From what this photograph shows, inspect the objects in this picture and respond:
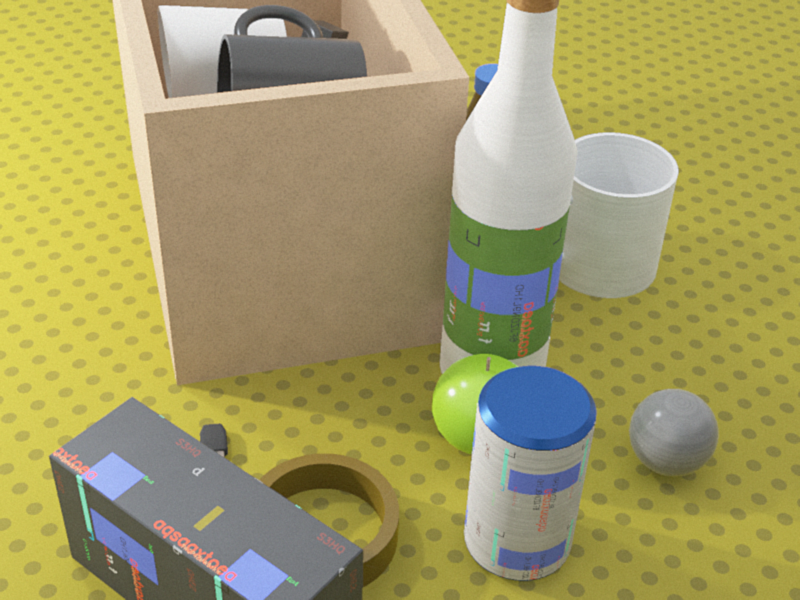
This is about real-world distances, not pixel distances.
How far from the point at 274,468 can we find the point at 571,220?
307 millimetres

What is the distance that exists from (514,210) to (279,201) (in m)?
0.15

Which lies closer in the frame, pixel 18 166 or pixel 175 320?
pixel 175 320

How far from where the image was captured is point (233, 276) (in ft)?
2.59

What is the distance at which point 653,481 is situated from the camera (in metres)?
0.78

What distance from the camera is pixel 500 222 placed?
73.7cm

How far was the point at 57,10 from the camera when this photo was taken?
4.164ft

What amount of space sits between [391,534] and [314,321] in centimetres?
18.4

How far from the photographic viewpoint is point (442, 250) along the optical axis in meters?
0.82

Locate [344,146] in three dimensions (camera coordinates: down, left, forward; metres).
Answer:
(-0.096, 0.035, 0.749)

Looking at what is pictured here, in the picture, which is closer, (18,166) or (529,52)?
(529,52)

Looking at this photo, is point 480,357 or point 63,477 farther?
point 480,357

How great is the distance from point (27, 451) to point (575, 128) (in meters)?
0.59

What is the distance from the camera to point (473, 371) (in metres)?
0.77

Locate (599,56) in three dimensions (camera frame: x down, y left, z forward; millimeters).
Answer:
(-251, -205, 1229)

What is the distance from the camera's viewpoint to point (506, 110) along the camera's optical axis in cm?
70.6

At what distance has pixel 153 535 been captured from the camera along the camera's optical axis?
2.052 feet
